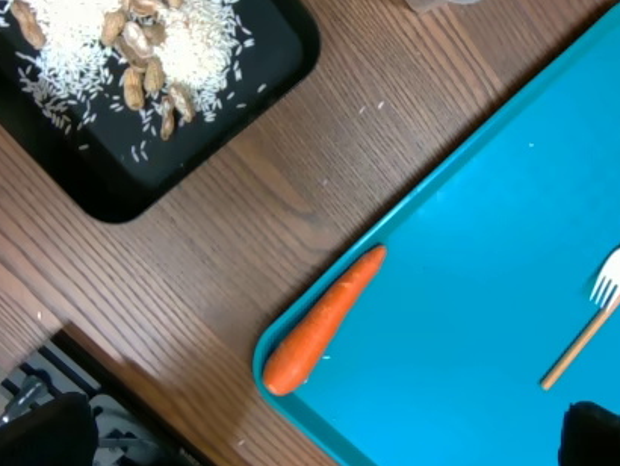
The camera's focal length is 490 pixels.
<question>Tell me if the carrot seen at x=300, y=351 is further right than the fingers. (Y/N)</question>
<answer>N</answer>
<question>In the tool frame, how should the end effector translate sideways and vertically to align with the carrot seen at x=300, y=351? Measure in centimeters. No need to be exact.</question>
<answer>left: 2 centimeters and down: 15 centimeters</answer>
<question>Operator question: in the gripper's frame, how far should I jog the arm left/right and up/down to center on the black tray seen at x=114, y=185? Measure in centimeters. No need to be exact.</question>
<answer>left: 15 centimeters and down: 4 centimeters</answer>
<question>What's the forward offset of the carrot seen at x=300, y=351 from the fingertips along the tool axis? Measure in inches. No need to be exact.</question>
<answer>9 inches</answer>
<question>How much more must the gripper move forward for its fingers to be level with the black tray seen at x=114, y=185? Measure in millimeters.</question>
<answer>255 millimeters</answer>
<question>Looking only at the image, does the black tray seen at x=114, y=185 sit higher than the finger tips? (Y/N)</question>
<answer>Y</answer>
